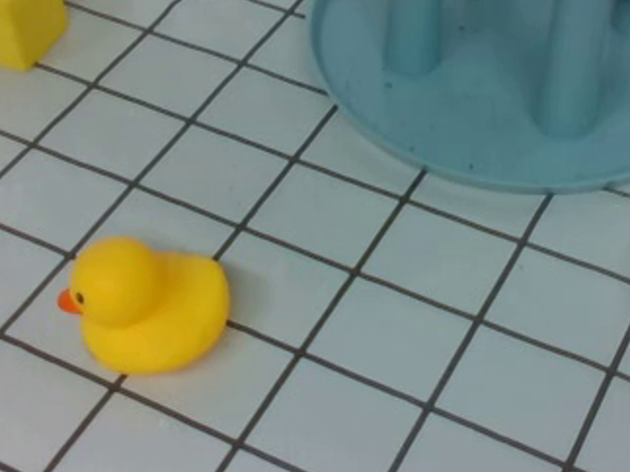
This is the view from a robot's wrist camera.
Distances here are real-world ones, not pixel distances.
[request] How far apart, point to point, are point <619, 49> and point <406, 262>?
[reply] Approximately 4.8 in.
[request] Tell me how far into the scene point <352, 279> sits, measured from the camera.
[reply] The camera is 14.5 in from point <352, 279>.
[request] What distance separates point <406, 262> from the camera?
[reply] The depth is 14.6 in.
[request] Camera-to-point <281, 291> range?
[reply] It's roughly 14.4 in from the lens.
